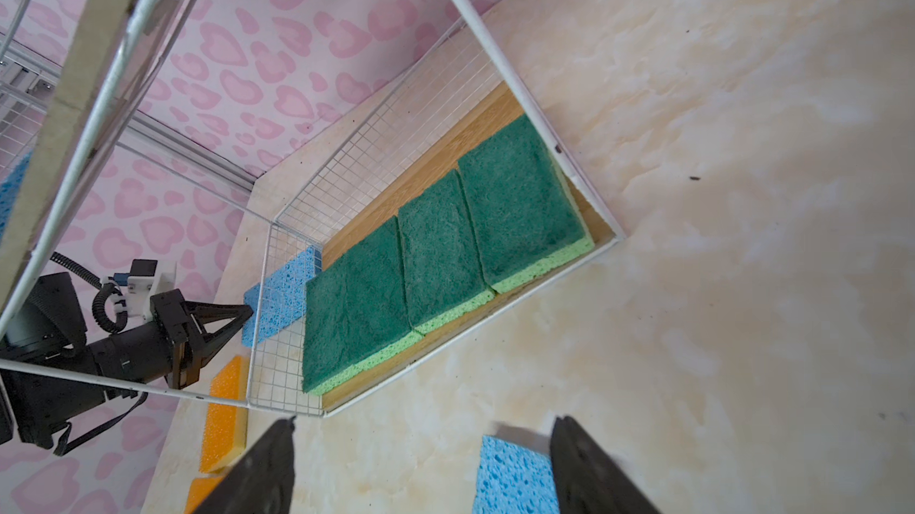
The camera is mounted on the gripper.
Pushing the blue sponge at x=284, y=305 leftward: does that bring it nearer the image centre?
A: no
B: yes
A: no

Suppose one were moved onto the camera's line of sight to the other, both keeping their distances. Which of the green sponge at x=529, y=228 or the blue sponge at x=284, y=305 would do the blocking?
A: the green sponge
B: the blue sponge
A: the green sponge

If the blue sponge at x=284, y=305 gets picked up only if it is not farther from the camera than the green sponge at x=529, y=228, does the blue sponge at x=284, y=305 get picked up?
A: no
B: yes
A: no

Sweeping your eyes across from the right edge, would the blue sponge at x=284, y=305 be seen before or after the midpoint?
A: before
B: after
B: after

